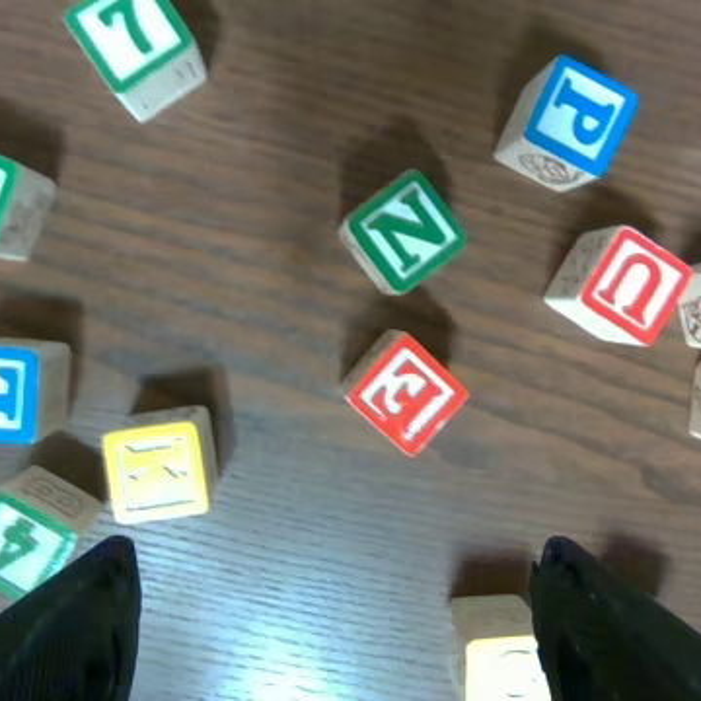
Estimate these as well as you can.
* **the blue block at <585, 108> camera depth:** 20.0 cm
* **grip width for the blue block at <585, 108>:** 3.0 cm
